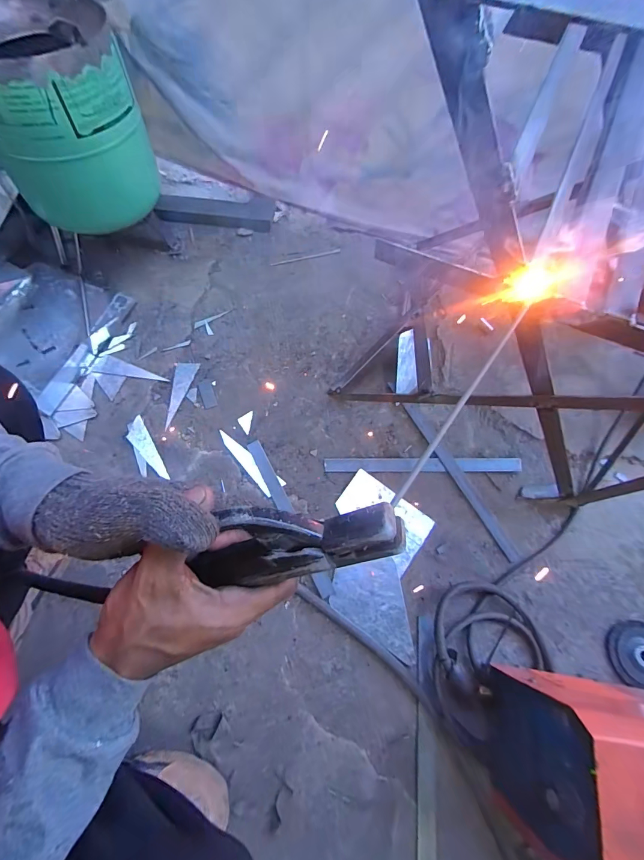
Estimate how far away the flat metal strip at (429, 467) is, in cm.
67.1
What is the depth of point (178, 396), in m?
0.71
